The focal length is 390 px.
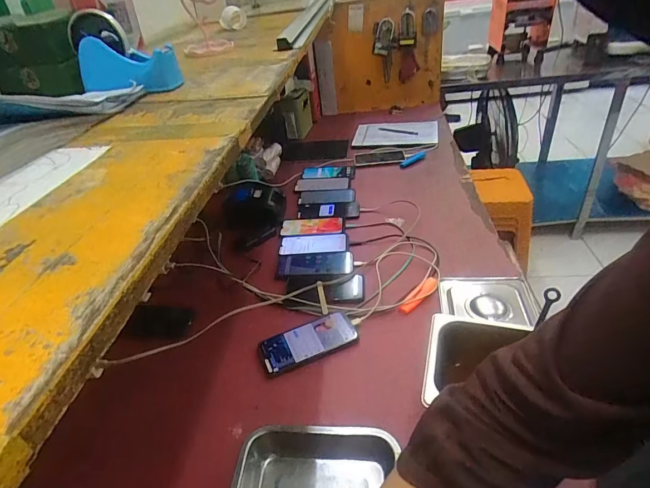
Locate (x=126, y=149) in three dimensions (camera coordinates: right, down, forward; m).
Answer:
(-0.199, -0.094, 0.390)

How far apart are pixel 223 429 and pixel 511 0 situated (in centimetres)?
193.6

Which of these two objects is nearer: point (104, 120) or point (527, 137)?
point (104, 120)

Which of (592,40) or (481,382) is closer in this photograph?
(481,382)

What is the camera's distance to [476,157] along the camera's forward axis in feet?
6.96

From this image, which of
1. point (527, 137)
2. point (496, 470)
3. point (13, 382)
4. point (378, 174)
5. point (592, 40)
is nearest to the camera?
point (13, 382)

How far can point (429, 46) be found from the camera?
58.32 inches

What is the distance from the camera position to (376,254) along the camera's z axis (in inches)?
35.43

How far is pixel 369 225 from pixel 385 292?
0.857 feet

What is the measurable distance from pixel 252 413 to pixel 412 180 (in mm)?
924

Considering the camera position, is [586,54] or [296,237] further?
[586,54]

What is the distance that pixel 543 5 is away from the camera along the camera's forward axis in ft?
6.06

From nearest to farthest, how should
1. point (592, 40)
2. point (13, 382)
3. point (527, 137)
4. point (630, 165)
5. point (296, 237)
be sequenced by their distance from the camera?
1. point (13, 382)
2. point (296, 237)
3. point (592, 40)
4. point (630, 165)
5. point (527, 137)

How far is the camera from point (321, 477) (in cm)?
52.3

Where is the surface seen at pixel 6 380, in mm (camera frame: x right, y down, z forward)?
(-136, 58, 165)

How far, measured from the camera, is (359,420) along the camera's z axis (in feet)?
1.93

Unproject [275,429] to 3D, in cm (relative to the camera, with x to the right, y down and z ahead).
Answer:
(-6.8, 25.5, 54.0)

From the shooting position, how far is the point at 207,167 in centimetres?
33.2

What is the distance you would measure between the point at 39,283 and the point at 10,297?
0.01 m

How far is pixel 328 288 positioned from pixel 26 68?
617 mm

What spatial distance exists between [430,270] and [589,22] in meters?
1.55

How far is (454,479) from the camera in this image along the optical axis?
30.1 cm

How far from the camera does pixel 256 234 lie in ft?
3.23
